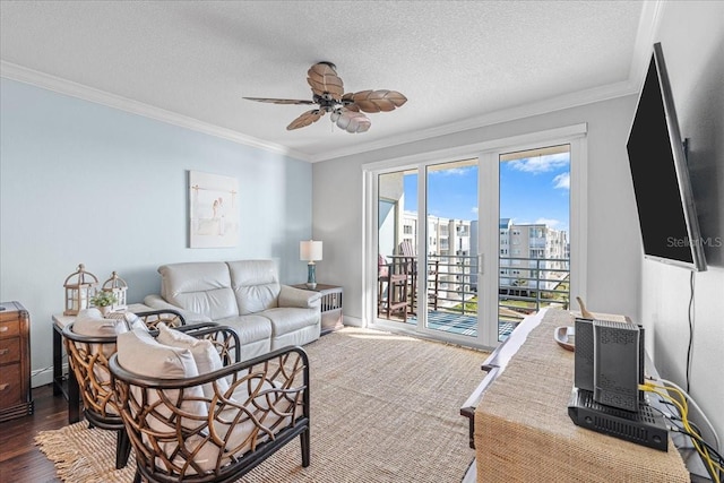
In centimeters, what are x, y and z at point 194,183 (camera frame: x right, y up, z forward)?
(-193, 66, 372)

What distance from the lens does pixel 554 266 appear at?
3318 mm

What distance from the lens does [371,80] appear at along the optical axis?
273cm

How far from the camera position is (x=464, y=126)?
3.68 meters

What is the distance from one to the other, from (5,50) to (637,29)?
433cm

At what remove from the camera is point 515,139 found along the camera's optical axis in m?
3.36

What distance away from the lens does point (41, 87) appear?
106 inches

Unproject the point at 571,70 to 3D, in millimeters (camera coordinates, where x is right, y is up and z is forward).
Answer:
(1676, 1365, 2584)

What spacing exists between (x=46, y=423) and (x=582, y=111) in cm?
488

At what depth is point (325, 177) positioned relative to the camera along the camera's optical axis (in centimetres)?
503

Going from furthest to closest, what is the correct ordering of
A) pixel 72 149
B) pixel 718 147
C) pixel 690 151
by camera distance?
pixel 72 149 > pixel 690 151 > pixel 718 147

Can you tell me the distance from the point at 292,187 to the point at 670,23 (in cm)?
420

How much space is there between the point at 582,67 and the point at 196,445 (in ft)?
11.3

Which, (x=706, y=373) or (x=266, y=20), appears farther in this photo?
(x=266, y=20)

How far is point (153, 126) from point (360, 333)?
3391 millimetres

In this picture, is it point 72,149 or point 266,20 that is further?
point 72,149

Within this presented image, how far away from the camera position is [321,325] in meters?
4.20

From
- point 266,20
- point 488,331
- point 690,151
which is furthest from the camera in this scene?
point 488,331

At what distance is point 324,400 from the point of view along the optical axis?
2.50 meters

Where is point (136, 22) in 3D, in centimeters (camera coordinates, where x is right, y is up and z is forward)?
(-141, 137, 202)

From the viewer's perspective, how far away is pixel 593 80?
2.75 meters

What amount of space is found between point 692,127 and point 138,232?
13.5ft
